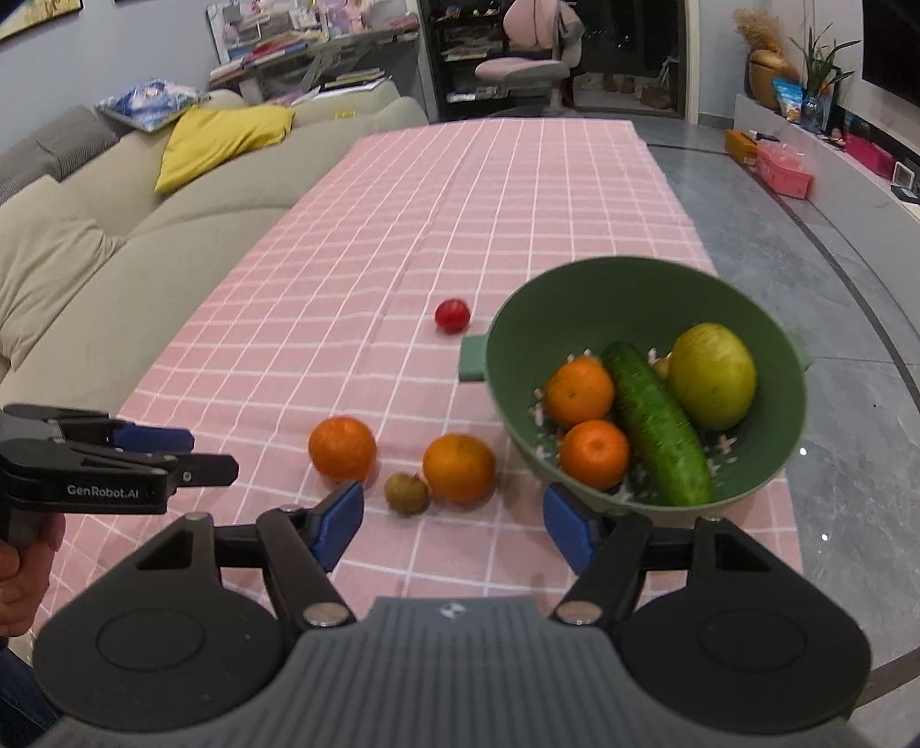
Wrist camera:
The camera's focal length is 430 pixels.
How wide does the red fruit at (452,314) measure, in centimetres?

Something like 3.1 centimetres.

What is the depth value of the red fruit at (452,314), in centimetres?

36.6 centimetres from the camera.

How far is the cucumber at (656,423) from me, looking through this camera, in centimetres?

22.9 centimetres from the camera.

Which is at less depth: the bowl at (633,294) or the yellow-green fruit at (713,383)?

The closer one is the yellow-green fruit.

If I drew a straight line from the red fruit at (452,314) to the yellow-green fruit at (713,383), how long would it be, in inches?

Close to 8.6 inches.

